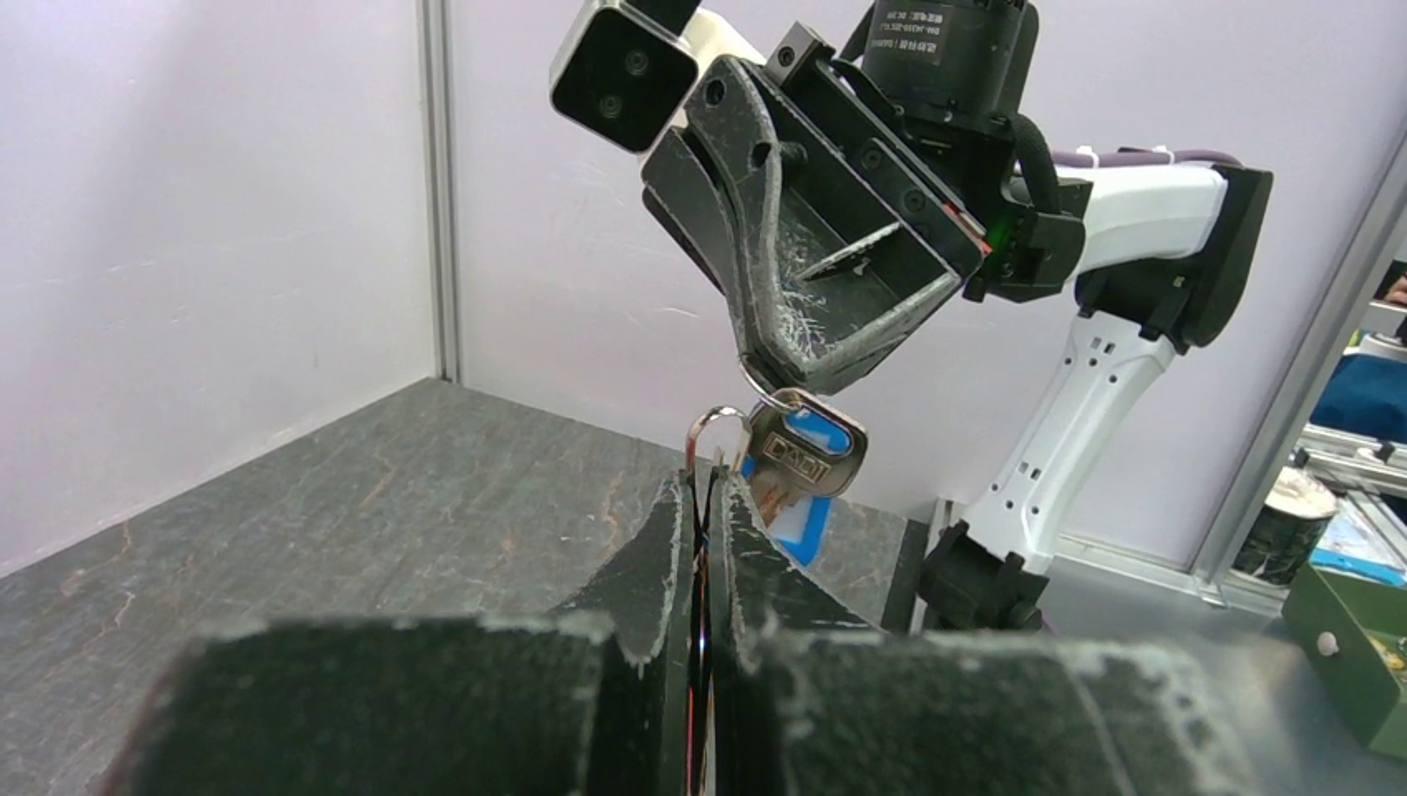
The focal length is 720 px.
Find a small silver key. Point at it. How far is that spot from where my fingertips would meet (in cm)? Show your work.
Where the fingertips would meet: pixel (706, 489), depth ≈ 14.9 cm
Small silver key: pixel (808, 443), depth ≈ 15.1 cm
Ahead = object depth − fingertip depth = 15.1 − 14.9 = 0.2 cm
Right of the fingertips ≈ 2.1 cm
Down from the fingertips ≈ -0.9 cm
Straight-line distance = √(ahead² + right² + down²) = √(0.2² + 2.1² + (-0.9)²) = 2.3 cm
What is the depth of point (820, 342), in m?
0.163
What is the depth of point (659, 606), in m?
0.082
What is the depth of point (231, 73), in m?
0.692
